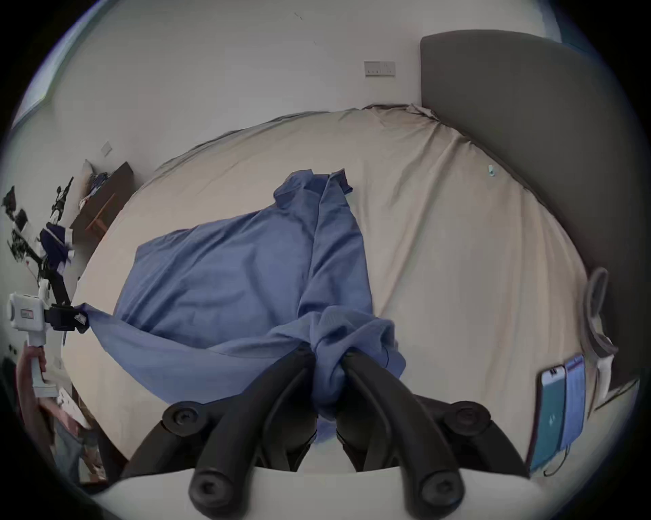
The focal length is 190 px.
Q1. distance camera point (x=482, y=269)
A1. 229mm

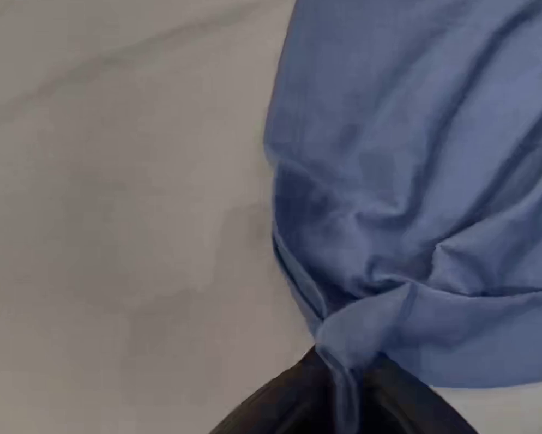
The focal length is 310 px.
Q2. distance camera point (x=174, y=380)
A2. 130mm

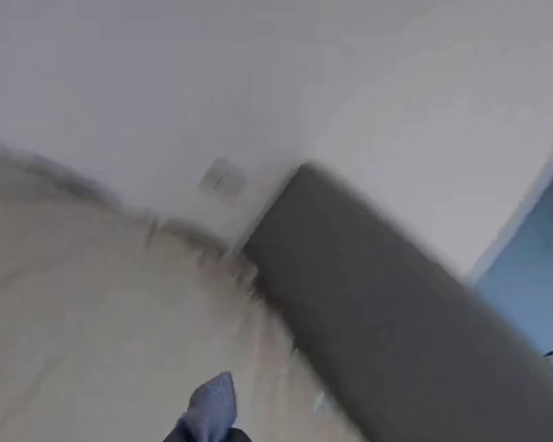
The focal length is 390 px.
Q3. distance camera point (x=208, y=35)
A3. 1215mm

